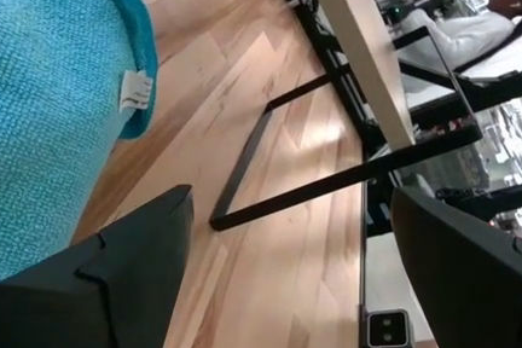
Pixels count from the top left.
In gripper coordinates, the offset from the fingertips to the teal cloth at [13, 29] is 4.2 inches left, 1.7 inches up and 2.3 inches forward.
